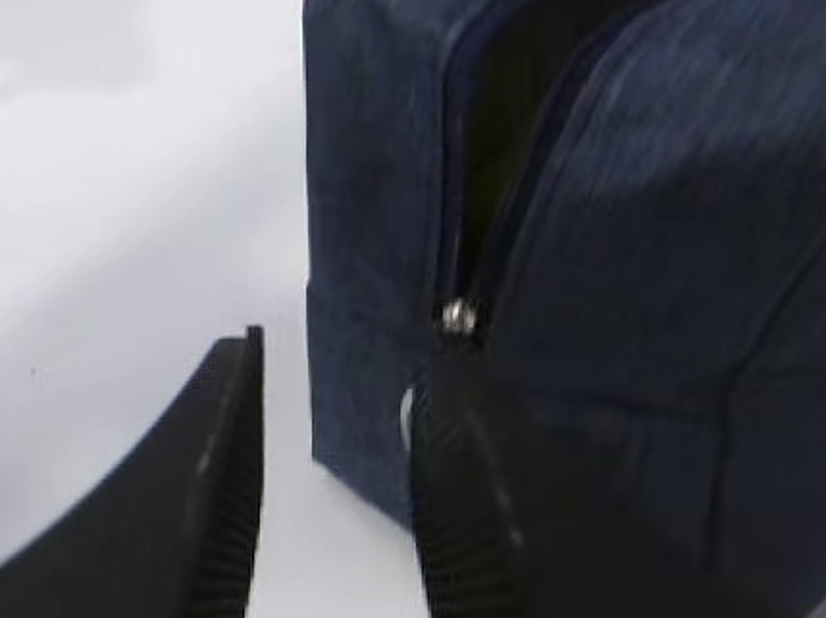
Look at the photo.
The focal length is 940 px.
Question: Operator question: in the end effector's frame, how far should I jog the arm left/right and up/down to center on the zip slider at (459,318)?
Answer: 2.7 cm right, 2.9 cm down

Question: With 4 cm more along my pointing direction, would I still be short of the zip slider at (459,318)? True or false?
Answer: true

